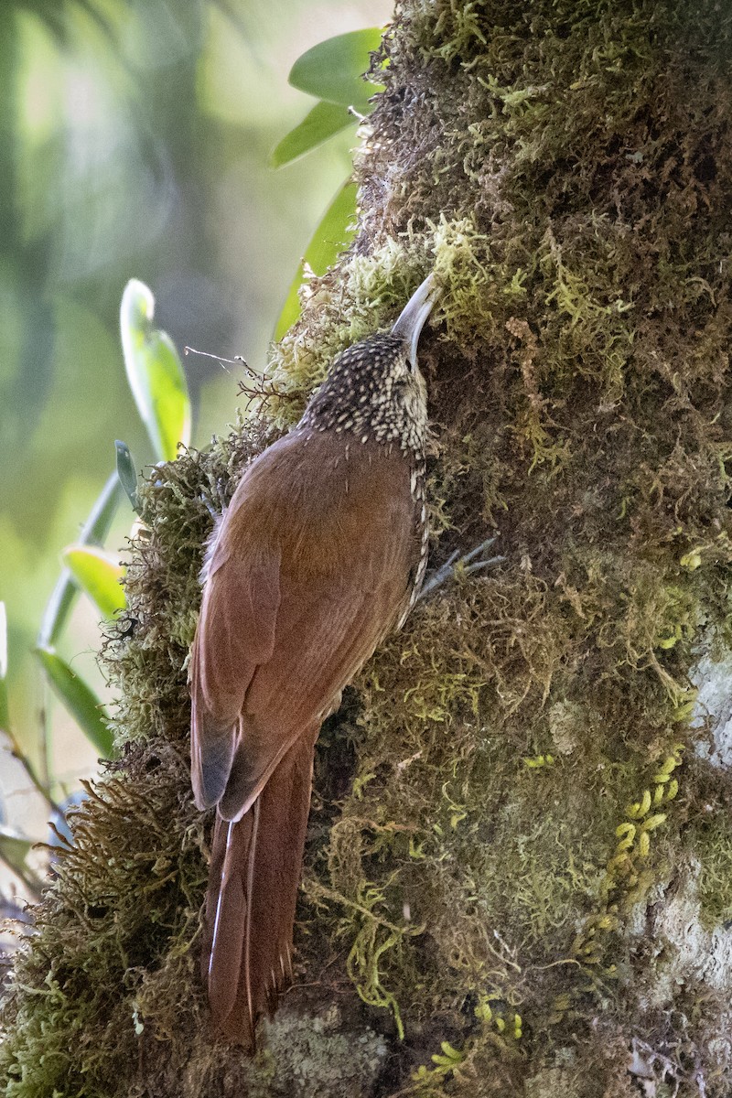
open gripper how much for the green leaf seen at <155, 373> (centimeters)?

1.4 centimeters

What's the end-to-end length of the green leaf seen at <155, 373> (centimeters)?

4.8 centimeters

